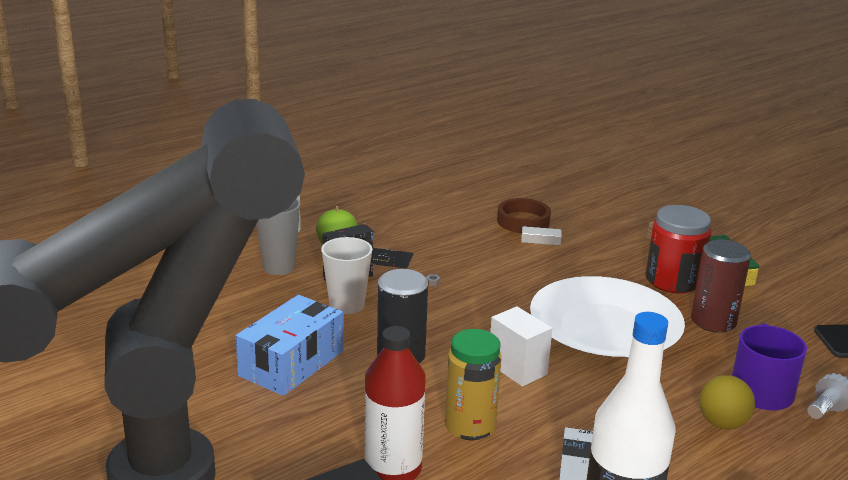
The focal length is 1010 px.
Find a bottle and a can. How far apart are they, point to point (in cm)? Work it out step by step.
Bottle: pixel (394, 409), depth ≈ 110.2 cm
Can: pixel (720, 285), depth ≈ 142.6 cm
Offset across the image ≈ 46.7 cm
Depth offset = 142.6 − 110.2 = 32.4 cm
Straight-line distance = √(offset across the image² + depth offset²) = √(46.7² + 32.4²) = 56.8 cm
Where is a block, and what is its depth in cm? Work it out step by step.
Pixel: (522, 345)
Edge pixels: (515, 307), (534, 380)
Apparent size = √((534 − 515)² + (380 − 307)²) = 75 px
True size ≈ 10.1 cm
Depth = focal length × true size ÷ apparent size = 1010 × 10.1 ÷ 75 = 136.0 cm
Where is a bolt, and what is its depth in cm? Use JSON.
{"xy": [829, 395], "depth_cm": 127.7}
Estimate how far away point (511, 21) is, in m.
2.945
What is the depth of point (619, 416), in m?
0.938
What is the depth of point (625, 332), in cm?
144.9
